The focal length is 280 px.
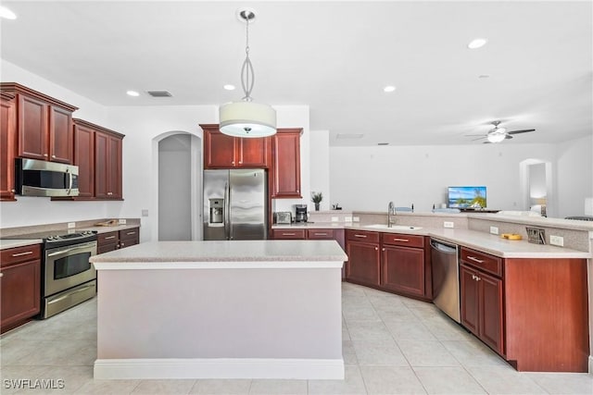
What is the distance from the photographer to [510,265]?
210 centimetres

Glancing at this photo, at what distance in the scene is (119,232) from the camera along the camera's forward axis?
13.4 feet

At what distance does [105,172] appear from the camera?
4.21 m

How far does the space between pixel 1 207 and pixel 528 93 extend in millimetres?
7008

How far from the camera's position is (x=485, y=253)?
2342 mm

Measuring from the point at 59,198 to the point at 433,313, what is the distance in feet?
15.9

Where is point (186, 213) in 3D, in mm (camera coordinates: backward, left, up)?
(-5539, 2155, -309)

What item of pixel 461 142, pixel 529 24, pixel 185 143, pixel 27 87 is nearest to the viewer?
pixel 529 24

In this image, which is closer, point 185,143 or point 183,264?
point 183,264

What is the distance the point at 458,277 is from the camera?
9.06 feet

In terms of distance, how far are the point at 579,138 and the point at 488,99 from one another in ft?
17.5

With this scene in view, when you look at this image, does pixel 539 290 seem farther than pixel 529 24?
No

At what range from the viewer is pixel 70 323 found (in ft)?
9.62

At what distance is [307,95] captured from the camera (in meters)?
4.19

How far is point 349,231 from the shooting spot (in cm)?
424

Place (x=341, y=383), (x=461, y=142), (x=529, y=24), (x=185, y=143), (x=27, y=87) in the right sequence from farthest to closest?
(x=461, y=142) → (x=185, y=143) → (x=27, y=87) → (x=529, y=24) → (x=341, y=383)

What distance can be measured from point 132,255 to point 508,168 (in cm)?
952

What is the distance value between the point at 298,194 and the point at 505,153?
7.10 metres

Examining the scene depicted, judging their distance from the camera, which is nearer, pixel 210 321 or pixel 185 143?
pixel 210 321

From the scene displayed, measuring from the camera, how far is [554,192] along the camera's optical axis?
26.7ft

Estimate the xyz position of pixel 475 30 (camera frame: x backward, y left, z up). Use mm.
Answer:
(-2594, -1648, 1541)

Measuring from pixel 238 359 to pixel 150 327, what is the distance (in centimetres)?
68

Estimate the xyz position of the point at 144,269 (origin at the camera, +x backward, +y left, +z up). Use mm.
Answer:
(-2025, 1094, -519)
